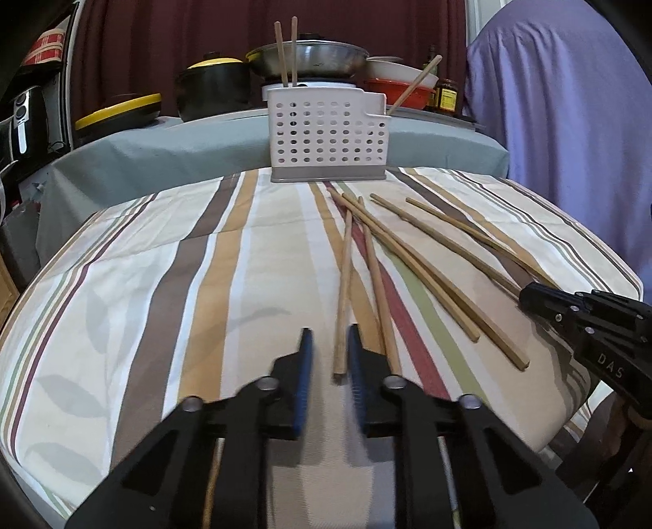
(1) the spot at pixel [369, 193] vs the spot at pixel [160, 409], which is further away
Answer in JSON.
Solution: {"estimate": "spot at pixel [369, 193]"}
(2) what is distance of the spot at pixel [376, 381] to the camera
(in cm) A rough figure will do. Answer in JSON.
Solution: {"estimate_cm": 8}
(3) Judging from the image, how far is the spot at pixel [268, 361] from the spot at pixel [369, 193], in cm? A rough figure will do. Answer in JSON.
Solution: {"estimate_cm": 27}
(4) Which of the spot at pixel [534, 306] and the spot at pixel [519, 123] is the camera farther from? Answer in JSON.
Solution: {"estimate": "spot at pixel [519, 123]"}
